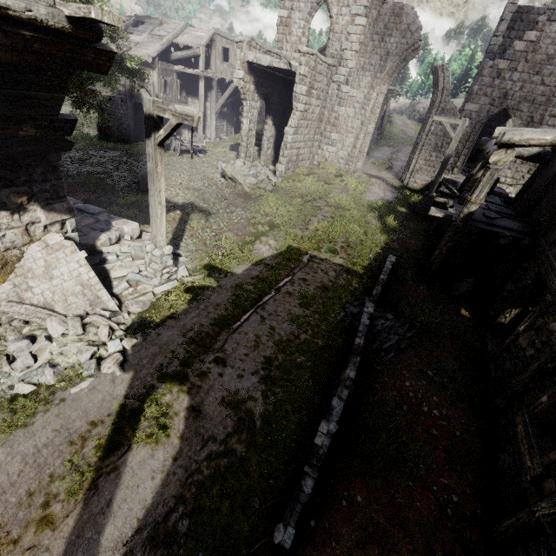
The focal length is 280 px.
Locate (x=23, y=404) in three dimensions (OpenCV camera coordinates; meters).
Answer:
(-4.67, 2.32, 5.11)

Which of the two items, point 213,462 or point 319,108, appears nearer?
point 213,462

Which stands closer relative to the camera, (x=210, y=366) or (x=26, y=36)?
(x=26, y=36)

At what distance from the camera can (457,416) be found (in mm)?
6195

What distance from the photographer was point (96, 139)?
20859 millimetres

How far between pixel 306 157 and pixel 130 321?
17.0 metres

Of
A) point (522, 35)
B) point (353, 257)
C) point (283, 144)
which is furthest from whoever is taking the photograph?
point (522, 35)

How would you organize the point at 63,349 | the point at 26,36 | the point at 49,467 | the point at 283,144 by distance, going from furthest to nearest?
the point at 283,144
the point at 63,349
the point at 49,467
the point at 26,36

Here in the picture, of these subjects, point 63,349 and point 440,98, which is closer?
point 63,349

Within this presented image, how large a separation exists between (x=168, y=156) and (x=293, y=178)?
9.34 metres

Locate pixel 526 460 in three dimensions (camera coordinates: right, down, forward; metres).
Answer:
(4.12, 3.02, 4.60)

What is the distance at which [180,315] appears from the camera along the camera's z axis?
7.31 metres

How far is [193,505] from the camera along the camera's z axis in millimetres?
4262

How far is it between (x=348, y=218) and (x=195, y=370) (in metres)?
10.6

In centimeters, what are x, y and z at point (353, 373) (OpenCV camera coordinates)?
(155, 196, 574)

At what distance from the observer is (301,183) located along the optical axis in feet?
55.6

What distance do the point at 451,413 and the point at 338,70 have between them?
20.5m

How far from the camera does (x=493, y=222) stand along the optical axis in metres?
9.32

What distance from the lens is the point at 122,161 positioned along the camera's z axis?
704 inches

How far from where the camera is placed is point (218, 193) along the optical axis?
14.6 m

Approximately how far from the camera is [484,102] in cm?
1609

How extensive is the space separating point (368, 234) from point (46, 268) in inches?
445

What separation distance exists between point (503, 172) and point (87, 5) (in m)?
21.3
